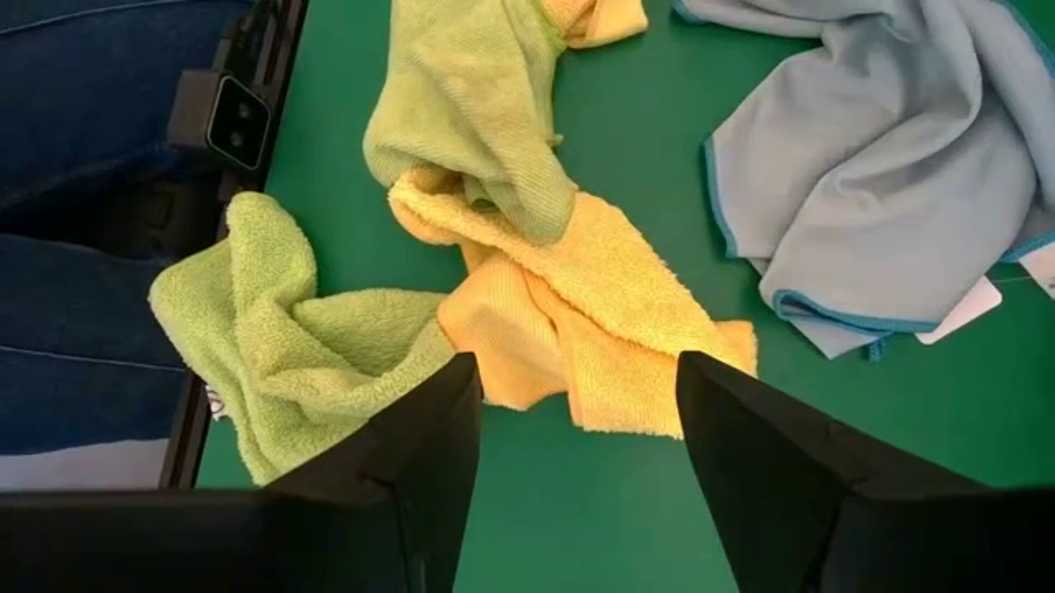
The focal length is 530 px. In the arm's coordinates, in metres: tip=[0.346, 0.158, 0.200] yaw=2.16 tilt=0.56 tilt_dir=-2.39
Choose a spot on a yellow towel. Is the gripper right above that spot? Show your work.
Yellow towel: at (567, 322)
Going straight down, the gripper lands at: (581, 394)
Gap right in the image ≈ -0.007 m
Gap up in the image ≈ 0.036 m
Image right, in the arm's axes = (cos(yaw), sin(yaw)) = (cos(2.16), sin(2.16)) = (-0.556, 0.831)
Image up, in the arm's axes = (-sin(yaw), cos(yaw)) = (-0.831, -0.556)
Move = gap right × image right + gap up × image up = -0.007 × (-0.556, 0.831) + 0.036 × (-0.831, -0.556) = (-0.026, -0.026) m
Goal = tip + move = (0.346, 0.158) + (-0.026, -0.026) = (0.320, 0.132) m
Distance to move = √((-0.026)² + (-0.026)²) = 0.037 m
Lined up (within 0.02 m)? 0.037 ≥ 0.02, so no
